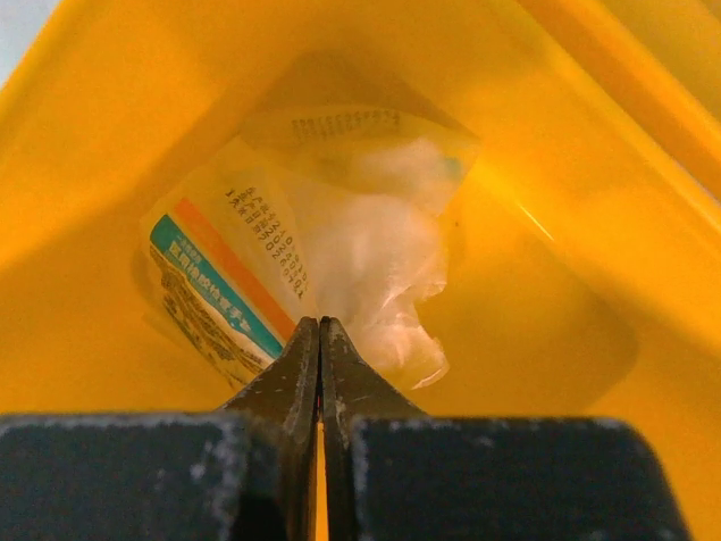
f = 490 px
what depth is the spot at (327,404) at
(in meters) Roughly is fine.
0.09 m.
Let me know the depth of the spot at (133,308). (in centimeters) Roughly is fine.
21 cm.
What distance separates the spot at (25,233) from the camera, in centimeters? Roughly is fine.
13 cm.
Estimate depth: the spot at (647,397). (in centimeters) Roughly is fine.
21 cm.
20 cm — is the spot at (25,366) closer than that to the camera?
Yes.
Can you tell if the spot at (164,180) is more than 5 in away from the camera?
Yes.
